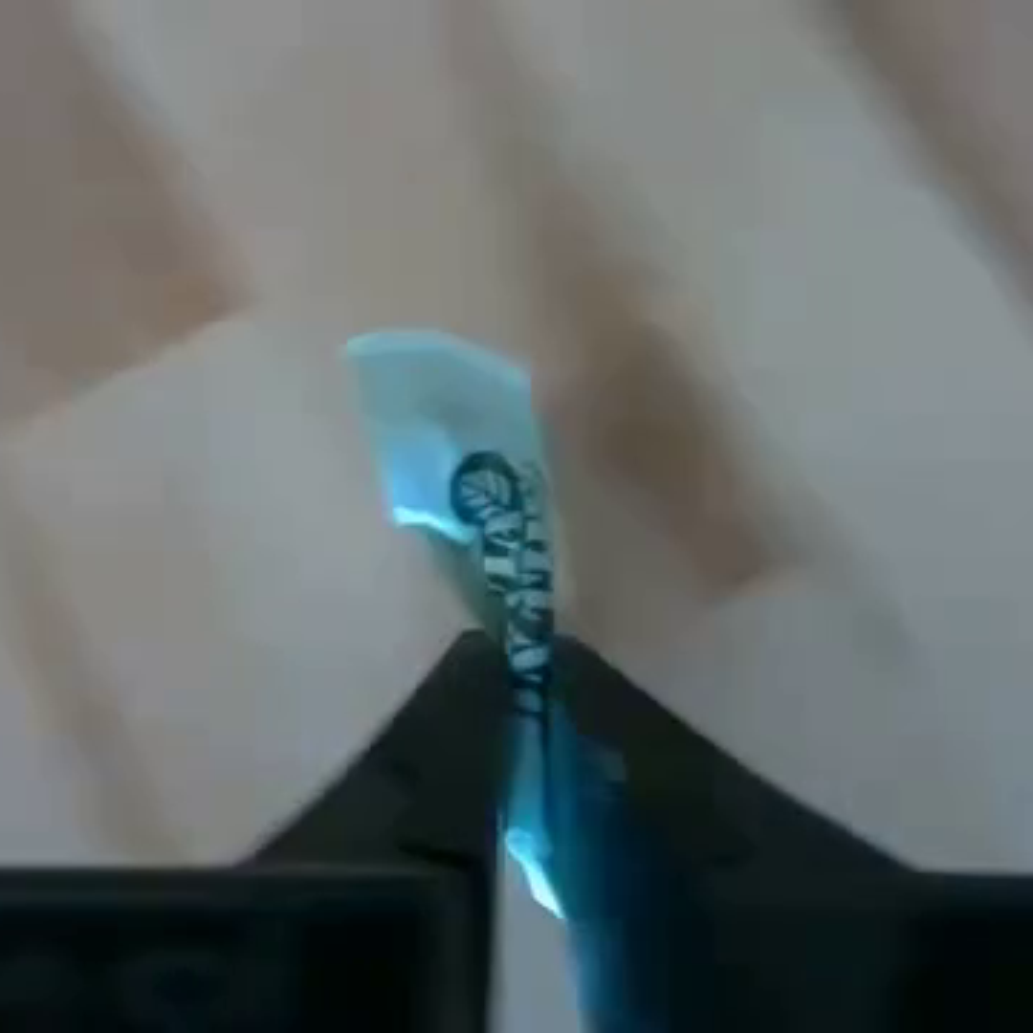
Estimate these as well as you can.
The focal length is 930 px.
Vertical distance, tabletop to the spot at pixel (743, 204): 0.00 meters
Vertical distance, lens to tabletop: 0.11 meters
